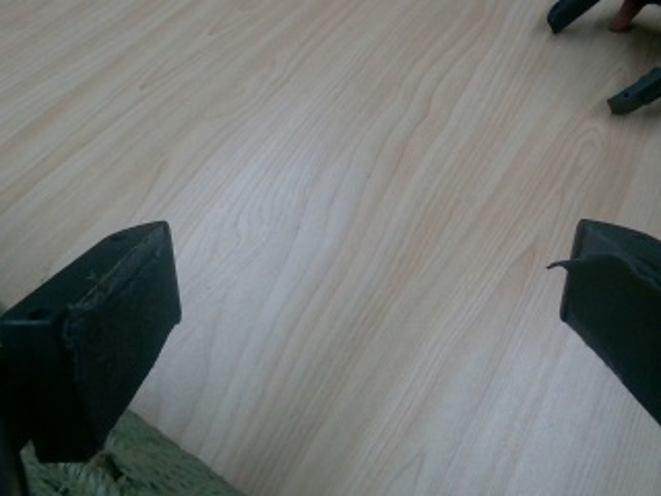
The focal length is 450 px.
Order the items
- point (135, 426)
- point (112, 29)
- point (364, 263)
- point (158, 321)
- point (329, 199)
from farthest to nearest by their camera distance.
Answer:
point (112, 29)
point (329, 199)
point (364, 263)
point (135, 426)
point (158, 321)

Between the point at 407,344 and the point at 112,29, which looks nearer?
the point at 407,344

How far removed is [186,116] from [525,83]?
259 mm

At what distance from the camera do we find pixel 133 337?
0.255ft

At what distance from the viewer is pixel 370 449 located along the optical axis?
8.78 inches

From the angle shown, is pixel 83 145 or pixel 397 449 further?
pixel 83 145

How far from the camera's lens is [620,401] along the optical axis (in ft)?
0.771

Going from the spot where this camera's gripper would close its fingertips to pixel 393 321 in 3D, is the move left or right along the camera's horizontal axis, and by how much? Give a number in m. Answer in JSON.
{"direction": "right", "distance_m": 0.024}

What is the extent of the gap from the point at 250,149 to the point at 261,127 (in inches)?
0.85

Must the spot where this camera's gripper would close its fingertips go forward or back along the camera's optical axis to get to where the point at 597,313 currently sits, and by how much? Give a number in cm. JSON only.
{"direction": "back", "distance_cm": 2.8}

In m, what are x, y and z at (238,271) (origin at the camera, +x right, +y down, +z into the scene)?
(-0.054, 0.014, 0.268)

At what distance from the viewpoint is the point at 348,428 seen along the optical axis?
0.746 feet

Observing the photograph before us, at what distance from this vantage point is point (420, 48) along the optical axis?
14.26 inches

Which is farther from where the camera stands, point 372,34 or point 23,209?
point 372,34

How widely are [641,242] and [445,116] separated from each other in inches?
10.45

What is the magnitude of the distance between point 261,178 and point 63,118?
0.503ft

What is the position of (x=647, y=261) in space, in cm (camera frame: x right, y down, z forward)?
(5.4, 0.2, 7.4)

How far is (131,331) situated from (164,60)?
330 mm

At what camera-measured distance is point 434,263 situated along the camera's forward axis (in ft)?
0.891

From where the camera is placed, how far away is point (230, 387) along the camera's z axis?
0.776ft

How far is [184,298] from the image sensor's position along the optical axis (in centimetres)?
25.9

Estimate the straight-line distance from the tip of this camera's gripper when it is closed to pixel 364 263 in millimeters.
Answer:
160

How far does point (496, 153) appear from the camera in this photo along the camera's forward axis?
0.312 m

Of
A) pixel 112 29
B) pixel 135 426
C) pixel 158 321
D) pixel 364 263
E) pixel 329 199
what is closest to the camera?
pixel 158 321

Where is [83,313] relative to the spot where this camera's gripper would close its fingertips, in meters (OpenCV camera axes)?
(-0.048, 0.007, -0.046)

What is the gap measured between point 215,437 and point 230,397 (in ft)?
0.065

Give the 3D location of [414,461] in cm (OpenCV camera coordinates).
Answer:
(4.2, 10.6, 22.1)
